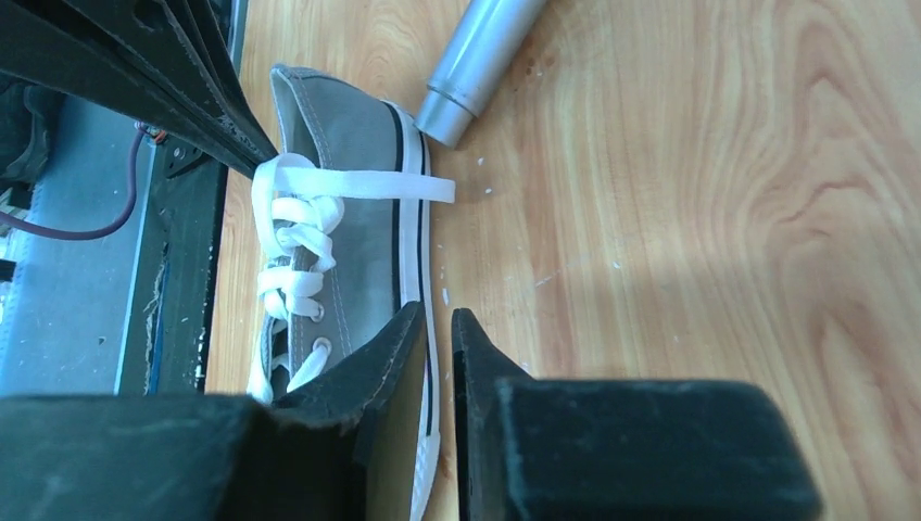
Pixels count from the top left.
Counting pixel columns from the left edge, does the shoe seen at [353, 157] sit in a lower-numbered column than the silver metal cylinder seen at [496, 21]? yes
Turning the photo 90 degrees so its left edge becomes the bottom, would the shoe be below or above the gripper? below
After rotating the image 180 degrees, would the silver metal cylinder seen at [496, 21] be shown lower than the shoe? yes
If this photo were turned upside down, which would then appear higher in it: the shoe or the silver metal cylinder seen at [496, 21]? the shoe
